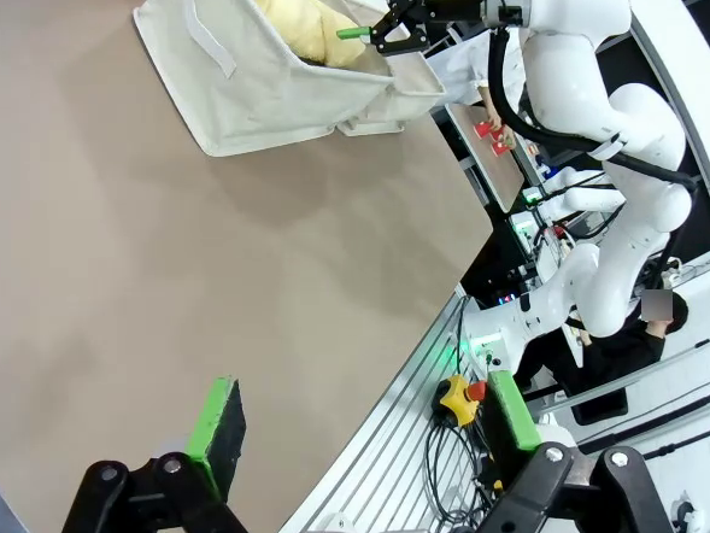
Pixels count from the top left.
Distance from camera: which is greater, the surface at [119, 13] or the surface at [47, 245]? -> The surface at [119, 13]
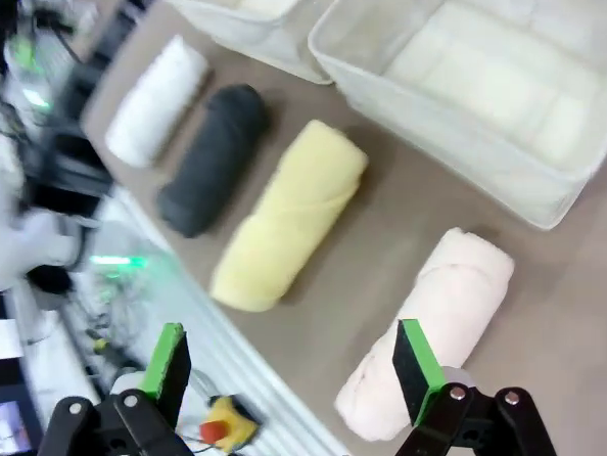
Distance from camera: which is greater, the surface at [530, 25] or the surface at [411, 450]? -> The surface at [530, 25]
